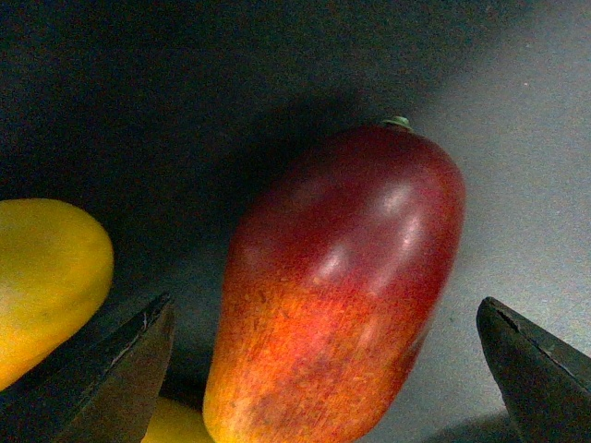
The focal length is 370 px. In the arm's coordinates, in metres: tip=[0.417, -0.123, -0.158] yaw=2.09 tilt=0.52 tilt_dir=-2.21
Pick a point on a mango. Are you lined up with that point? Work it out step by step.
Mango: pixel (342, 278)
Where the gripper would land: (324, 308)
Offset right in the image ~ 0.005 m
Offset up in the image ~ 0.011 m
Image right, in the arm's axes = (cos(yaw), sin(yaw)) = (cos(2.09), sin(2.09)) = (-0.496, 0.868)
Image up, in the arm's axes = (-sin(yaw), cos(yaw)) = (-0.868, -0.496)
Move = offset right * image right + offset up * image up = 0.005 * (-0.496, 0.868) + 0.011 * (-0.868, -0.496) = (-0.012, -0.001) m
Goal = tip + move = (0.417, -0.123) + (-0.012, -0.001) = (0.405, -0.124) m
Distance to move = sqrt((-0.012)**2 + (-0.001)**2) = 0.012 m
Lined up (within 0.02 m)? 0.012 < 0.02, so yes
